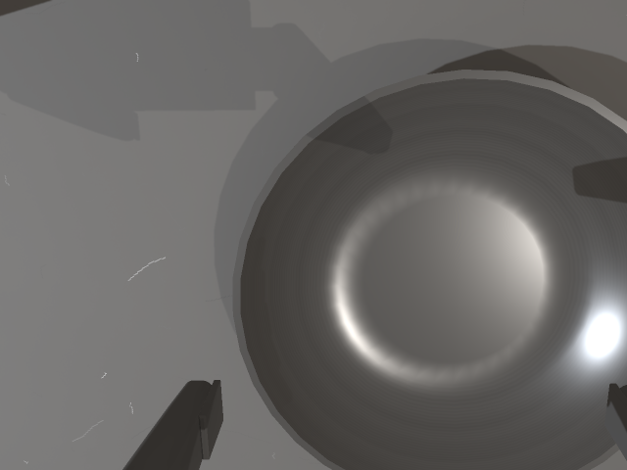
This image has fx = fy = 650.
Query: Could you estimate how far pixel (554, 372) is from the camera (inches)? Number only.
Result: 10.8
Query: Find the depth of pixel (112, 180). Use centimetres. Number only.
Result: 27.6
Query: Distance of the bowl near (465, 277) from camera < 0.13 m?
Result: No
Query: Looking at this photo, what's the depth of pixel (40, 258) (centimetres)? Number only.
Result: 28.9
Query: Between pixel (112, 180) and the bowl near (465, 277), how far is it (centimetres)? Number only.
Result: 15.3
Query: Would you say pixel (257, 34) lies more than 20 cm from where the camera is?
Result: Yes
